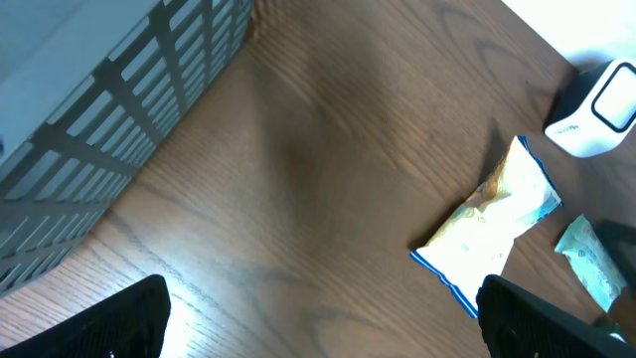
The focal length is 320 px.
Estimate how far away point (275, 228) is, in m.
0.378
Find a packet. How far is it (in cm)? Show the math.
Location: (464, 253)
Opposite edges: (445, 283), (543, 173)
Span in pixels = √((543 − 445)² + (283 − 173)²) = 147 px
True span ≈ 19.0 cm
Distance = focal length × true span ÷ span in pixels = 320 × 19.0 ÷ 147 = 41.4 cm
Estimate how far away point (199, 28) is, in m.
0.214
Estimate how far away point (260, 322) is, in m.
0.361
